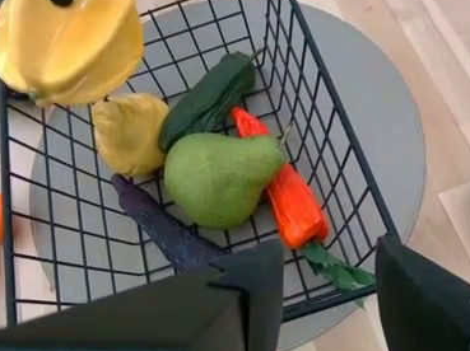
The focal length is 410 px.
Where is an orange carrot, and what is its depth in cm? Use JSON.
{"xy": [287, 200], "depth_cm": 32.2}
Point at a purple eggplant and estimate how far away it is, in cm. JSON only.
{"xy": [164, 227], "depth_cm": 33.7}
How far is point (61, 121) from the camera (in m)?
0.42
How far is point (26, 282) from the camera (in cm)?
36.3
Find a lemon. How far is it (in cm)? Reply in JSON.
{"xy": [131, 135], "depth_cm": 33.3}
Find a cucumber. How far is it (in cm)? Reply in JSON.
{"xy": [206, 98], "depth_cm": 36.2}
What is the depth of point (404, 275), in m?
0.08
